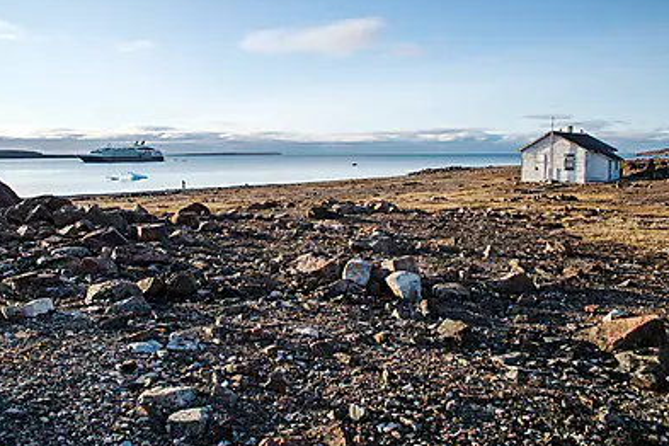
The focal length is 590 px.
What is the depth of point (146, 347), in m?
6.043
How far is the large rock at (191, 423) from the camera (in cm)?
448.4
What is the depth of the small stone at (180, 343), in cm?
619.7
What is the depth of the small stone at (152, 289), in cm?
794.1
